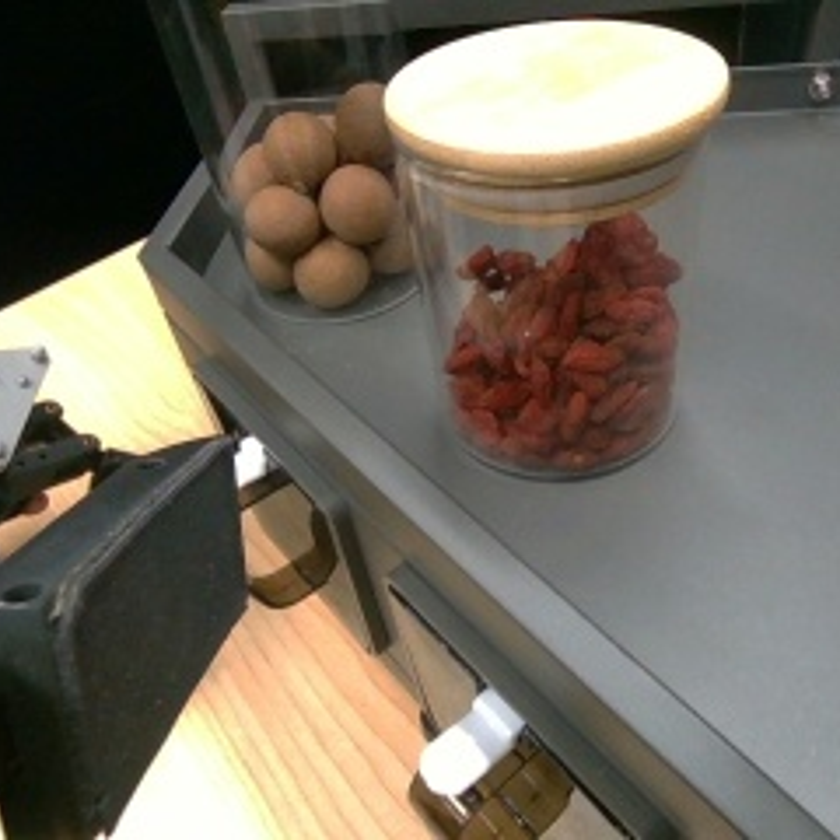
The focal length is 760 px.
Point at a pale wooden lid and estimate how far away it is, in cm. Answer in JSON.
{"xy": [565, 99], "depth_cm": 14.1}
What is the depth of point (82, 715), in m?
0.062
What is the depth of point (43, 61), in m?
0.730
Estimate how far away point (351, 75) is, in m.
0.200
